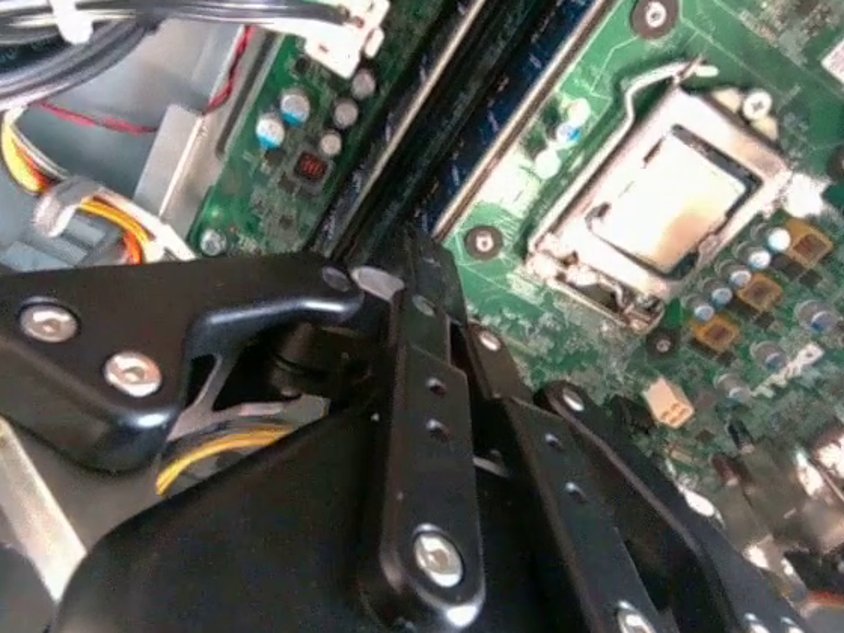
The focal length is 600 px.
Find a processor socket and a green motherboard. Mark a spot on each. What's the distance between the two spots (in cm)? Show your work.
Processor socket: pixel (650, 214), depth ≈ 17.5 cm
Green motherboard: pixel (269, 199), depth ≈ 18.2 cm
Offset in the image plane ≈ 11.4 cm
Depth offset = 18.2 − 17.5 = 0.7 cm
Distance = √(offset in the image plane² + depth offset²) = √(11.4² + 0.7²) = 11.4 cm
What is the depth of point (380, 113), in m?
0.159
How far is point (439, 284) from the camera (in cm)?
14.5
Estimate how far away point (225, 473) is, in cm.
7.3
